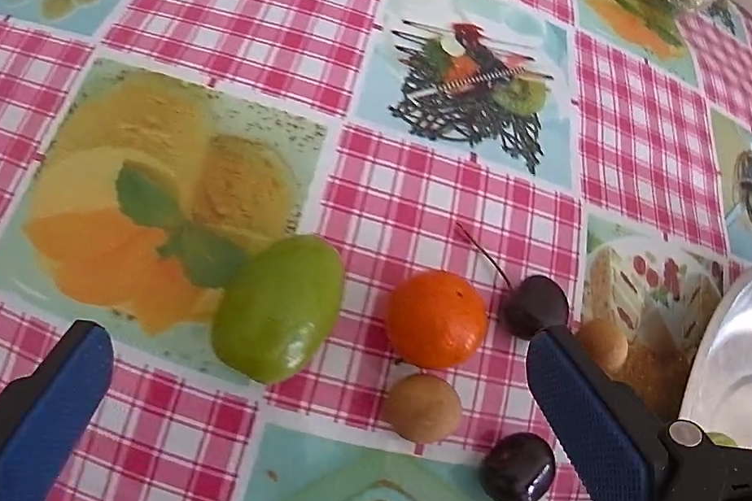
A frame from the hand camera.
Q: From what you can see, is the green fruit @ (277, 311) too wide to fit between fingers opened to 7 cm? (yes/no)
A: No.
Q: in the frame, does the green fruit @ (277, 311) sit left or right of the tangerine @ (435, 308)?
A: left
